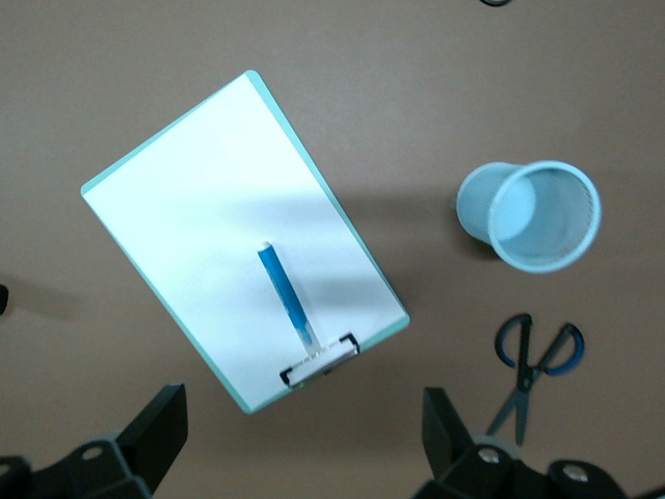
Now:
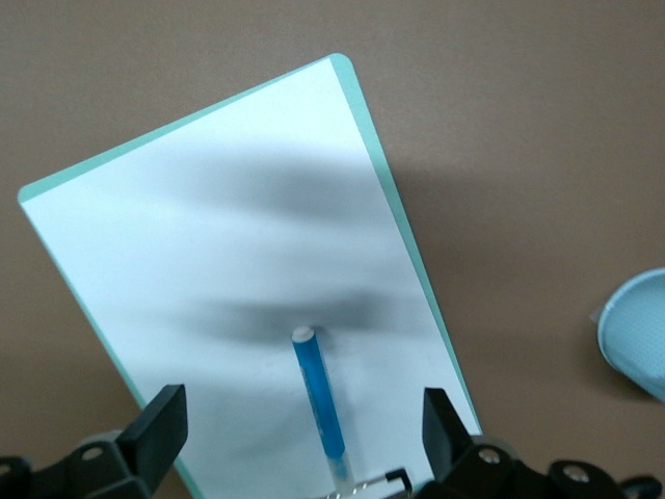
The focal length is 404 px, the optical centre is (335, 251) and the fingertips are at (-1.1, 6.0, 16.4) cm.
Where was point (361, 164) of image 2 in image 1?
[278, 135]
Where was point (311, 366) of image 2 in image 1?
[272, 266]
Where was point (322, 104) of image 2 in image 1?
[247, 103]
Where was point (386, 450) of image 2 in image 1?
[335, 320]
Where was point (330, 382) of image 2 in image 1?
[289, 276]
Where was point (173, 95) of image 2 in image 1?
[159, 114]
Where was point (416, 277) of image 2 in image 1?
[325, 195]
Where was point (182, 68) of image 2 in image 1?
[162, 97]
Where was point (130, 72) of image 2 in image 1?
[133, 105]
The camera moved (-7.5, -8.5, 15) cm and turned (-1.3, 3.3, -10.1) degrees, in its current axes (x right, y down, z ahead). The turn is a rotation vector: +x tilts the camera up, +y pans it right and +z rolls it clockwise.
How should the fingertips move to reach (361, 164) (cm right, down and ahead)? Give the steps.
Same point in image 1: (278, 135)
Lens distortion: small
Without the rotation = (278, 135) rotated by (1.3, -3.3, 10.1) degrees = (276, 114)
Parallax in x = 276 - 361 = -85 px
Pixels from centre = 276 - 335 = -59 px
Depth = (focal length * move right - pixels from centre * move ahead) / parallax = (404 * (-7.5) - (-59) * 15) / (-85) = (-3030 - (-885)) / (-85) = -2145 / (-85) = 25.2 cm
Right of the camera = (x - centre x) * depth / focal length = (361 - 335) * 25.2 / 404 = 1.6 cm
Down from the camera = (y - centre y) * depth / focal length = (164 - 251) * 25.2 / 404 = -5.4 cm
Offset = (right, down, depth) - fingertips = (1.6, -5.4, 25.2) - (-1.1, 6.0, 16.4) = (2.7, -11.4, 8.8) cm
Between the fingers? no
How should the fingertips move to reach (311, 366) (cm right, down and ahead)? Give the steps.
Same point in image 1: (272, 266)
Lens distortion: small
Without the rotation = (272, 266) rotated by (1.3, -3.3, 10.1) degrees = (247, 244)
Parallax in y = 244 - 366 = -122 px
Pixels from centre = 244 - 251 = -7 px
Depth = (focal length * move down - pixels from centre * move ahead) / parallax = (404 * (-8.5) - (-7) * 15) / (-122) = (-3434 - (-105)) / (-122) = -3329 / (-122) = 27.3 cm
Right of the camera = (x - centre x) * depth / focal length = (311 - 335) * 27.3 / 404 = -1.6 cm
Down from the camera = (y - centre y) * depth / focal length = (366 - 251) * 27.3 / 404 = 7.8 cm
Offset = (right, down, depth) - fingertips = (-1.6, 7.8, 27.3) - (-1.1, 6.0, 16.4) = (-0.5, 1.8, 10.9) cm
Between the fingers? no
